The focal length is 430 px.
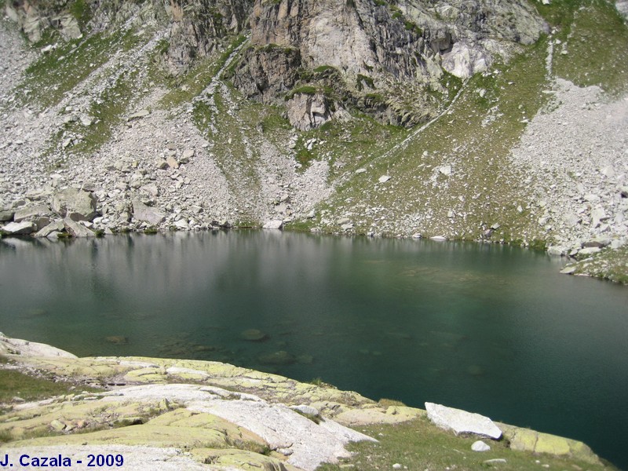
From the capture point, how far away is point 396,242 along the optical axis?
7156 centimetres

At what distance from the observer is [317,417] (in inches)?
686

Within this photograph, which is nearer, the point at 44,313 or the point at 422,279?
the point at 44,313

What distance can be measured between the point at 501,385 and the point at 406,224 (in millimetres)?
53311

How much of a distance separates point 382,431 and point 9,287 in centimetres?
4140

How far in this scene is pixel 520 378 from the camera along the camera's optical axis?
25719mm

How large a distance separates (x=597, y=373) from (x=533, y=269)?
1132 inches

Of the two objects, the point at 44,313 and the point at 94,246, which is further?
the point at 94,246

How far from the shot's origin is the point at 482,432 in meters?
18.0

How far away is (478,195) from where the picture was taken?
2955 inches

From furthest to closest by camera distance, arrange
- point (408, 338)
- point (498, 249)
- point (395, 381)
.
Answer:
point (498, 249), point (408, 338), point (395, 381)

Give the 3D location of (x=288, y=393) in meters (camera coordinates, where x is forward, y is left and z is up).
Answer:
(21.53, 1.27, -7.85)

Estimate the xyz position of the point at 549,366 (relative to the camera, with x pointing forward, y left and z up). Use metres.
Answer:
(27.16, -14.76, -8.23)

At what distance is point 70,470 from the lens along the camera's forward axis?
31.6 feet

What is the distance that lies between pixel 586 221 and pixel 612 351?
123 ft

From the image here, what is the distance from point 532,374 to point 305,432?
17.4m

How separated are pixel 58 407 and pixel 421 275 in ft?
135

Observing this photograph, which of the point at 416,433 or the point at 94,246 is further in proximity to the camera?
the point at 94,246

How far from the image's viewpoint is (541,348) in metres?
30.2

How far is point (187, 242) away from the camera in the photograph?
70.3m

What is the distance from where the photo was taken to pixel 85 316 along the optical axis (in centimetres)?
3547

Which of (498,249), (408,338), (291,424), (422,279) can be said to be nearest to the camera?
(291,424)

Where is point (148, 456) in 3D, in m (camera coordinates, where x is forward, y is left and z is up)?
(10.61, 4.04, -5.40)
